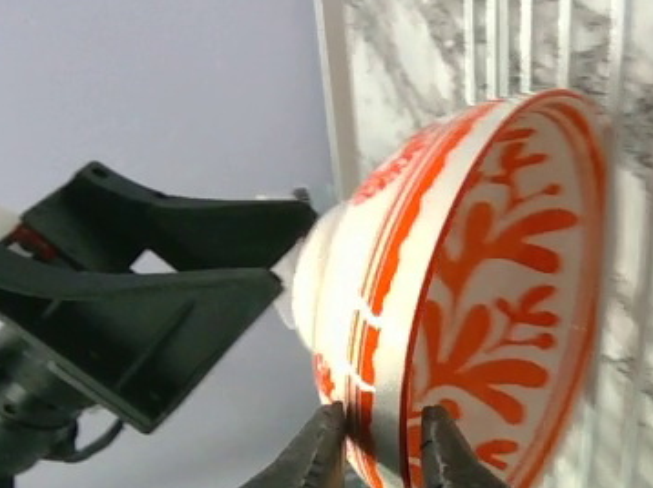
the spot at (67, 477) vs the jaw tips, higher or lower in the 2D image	Lower.
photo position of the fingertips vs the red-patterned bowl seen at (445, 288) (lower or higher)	Lower.
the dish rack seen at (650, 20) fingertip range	16 centimeters.
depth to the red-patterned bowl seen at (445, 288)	21 centimeters.
